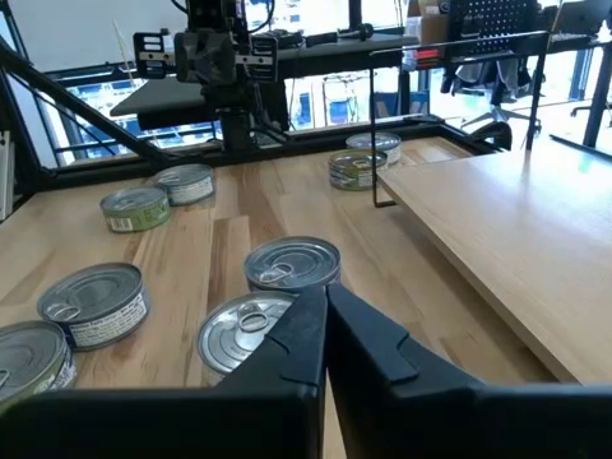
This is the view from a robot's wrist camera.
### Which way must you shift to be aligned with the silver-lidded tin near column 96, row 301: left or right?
left

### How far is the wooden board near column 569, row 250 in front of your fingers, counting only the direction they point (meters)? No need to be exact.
about 0.19 m

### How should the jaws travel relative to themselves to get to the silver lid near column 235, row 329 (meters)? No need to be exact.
left by 0.05 m / down by 0.11 m / forward by 0.15 m

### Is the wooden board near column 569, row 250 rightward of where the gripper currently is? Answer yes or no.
yes

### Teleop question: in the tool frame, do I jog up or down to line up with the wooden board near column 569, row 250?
down

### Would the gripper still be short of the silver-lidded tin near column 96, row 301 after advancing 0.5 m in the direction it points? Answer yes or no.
no

